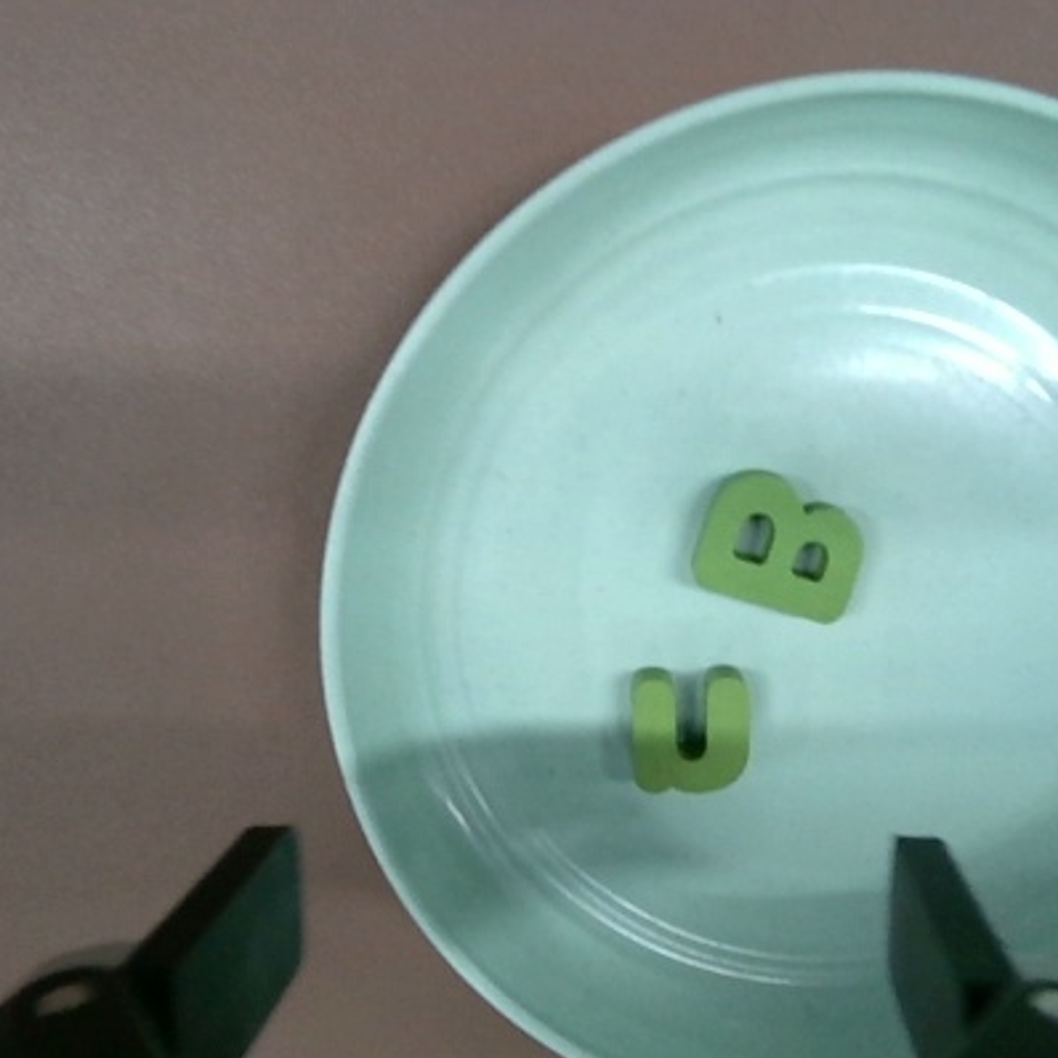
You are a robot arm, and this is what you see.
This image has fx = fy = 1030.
What's the minimum gripper opening that fits around the small green letter at column 774, row 551? Use cm.
Answer: 2.1
How long is the small green letter at column 774, row 551 physically? Use cm.
Answer: 3.1
Estimate how far the green plate at column 934, row 299 lies from the small green letter at column 774, row 551 in the physical scene. Use cm.
Answer: 5.7
depth from camera for the small green letter at column 774, row 551
Use cm.
Answer: 19.6
